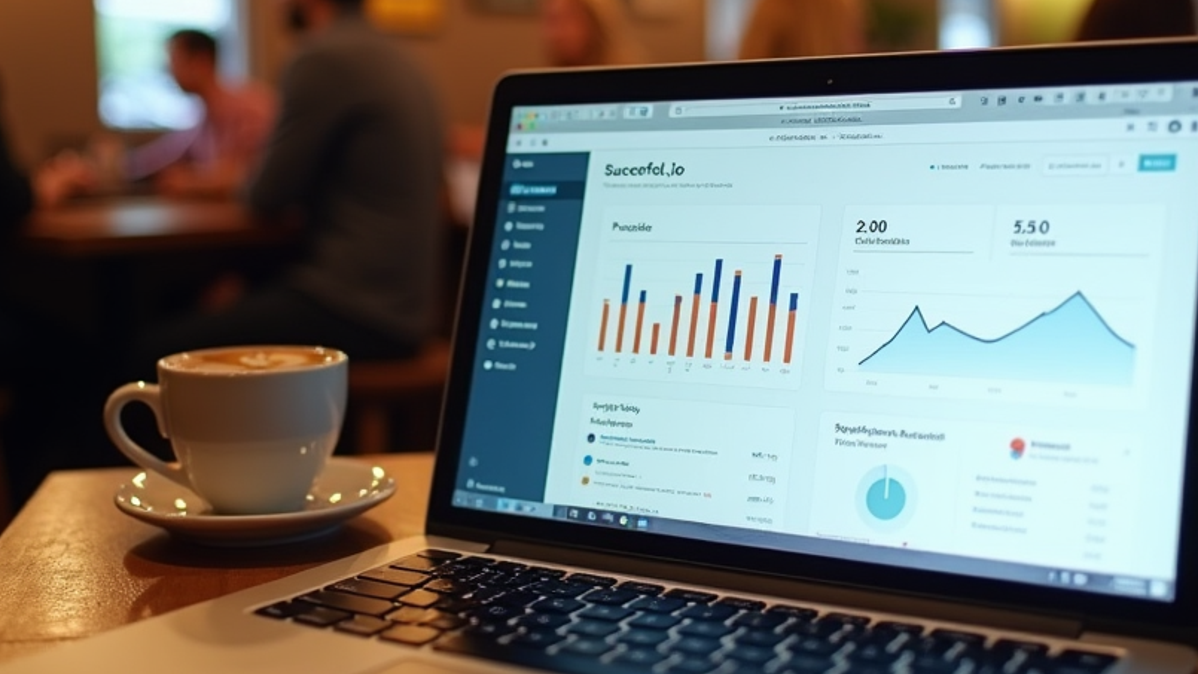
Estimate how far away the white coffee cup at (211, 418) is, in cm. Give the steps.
Endpoints: (103, 421), (343, 421)
Actual size ≈ 13.7 cm
Apparent size = 343 - 103 = 240 px
Focal length ≈ 1350 px
Depth = focal length * actual size / apparent size = 1350 * 13.7 / 240 = 77.1 cm
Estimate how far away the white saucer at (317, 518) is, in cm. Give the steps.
Endpoints: (117, 507), (395, 488)
Actual size ≈ 16.3 cm
Apparent size = sqrt((395 - 117)^2 + (507 - 488)^2) = 279 px
Depth = focal length * actual size / apparent size = 1350 * 16.3 / 279 = 78.9 cm
